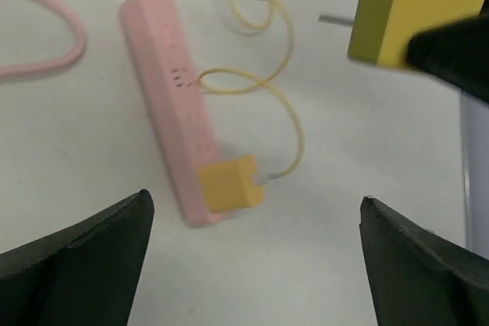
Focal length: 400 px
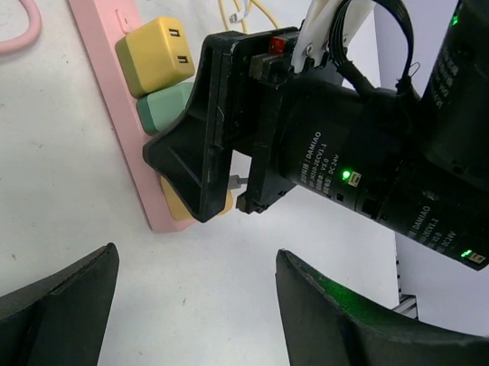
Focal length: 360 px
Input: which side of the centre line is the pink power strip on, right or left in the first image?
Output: Left
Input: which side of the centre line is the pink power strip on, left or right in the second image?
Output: Left
